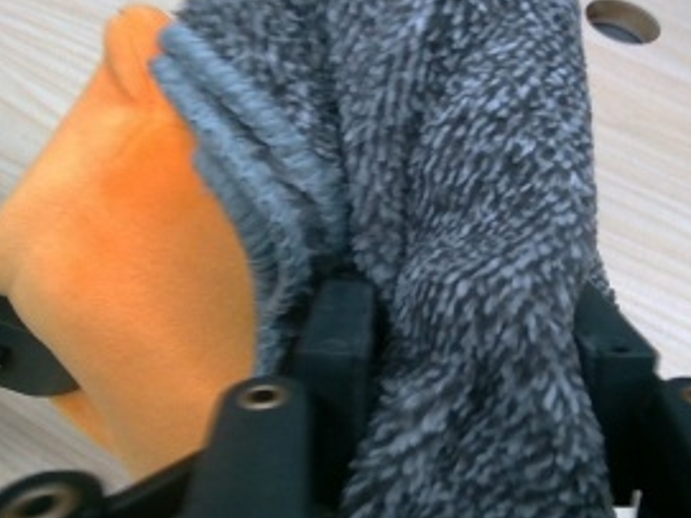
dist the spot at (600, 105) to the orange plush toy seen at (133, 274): 267mm
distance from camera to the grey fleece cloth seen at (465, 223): 85mm
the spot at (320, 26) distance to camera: 112mm
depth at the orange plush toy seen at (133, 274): 133mm
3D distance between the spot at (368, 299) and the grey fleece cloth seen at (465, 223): 20mm
